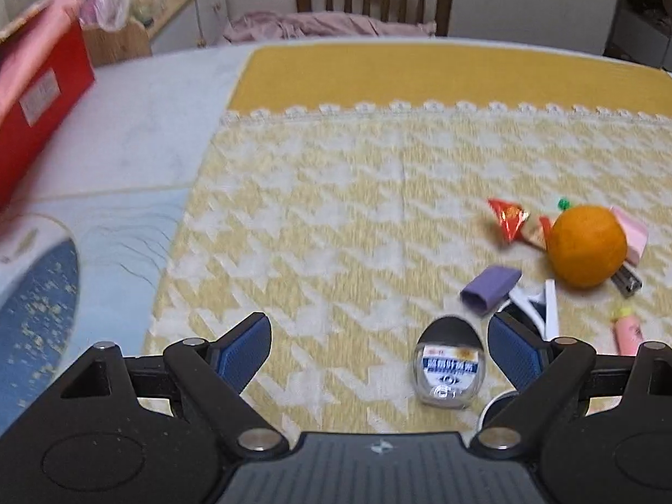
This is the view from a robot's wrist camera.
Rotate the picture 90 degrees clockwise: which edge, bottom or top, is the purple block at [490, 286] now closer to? bottom
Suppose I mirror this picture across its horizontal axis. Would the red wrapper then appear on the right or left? right
